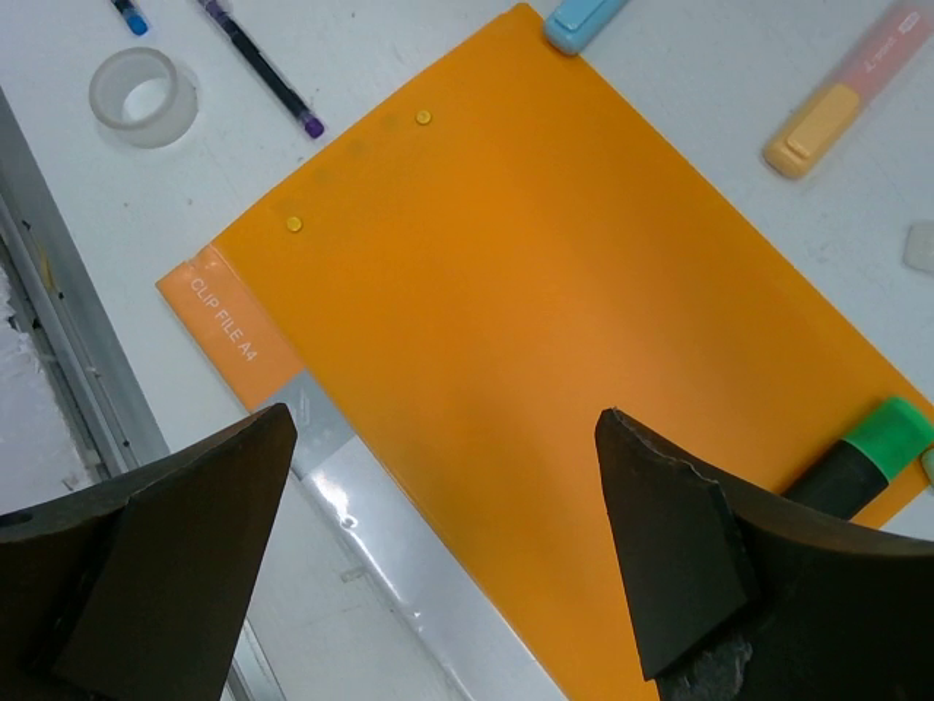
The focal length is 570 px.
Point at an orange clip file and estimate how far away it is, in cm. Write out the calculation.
Location: (556, 338)
Edges: (409, 497), (713, 188)
Size in the image = √((713 - 409)² + (497 - 188)²) = 433 px
True size ≈ 21.4 cm
Depth = focal length · true size / size in the image = 570 · 21.4 / 433 = 28.2 cm
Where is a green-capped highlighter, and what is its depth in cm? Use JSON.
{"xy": [861, 454], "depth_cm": 24.8}
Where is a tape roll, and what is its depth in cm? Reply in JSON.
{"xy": [143, 97], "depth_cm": 32.5}
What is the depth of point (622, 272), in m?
0.28
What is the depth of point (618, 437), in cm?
13.2
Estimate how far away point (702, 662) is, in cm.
8.6
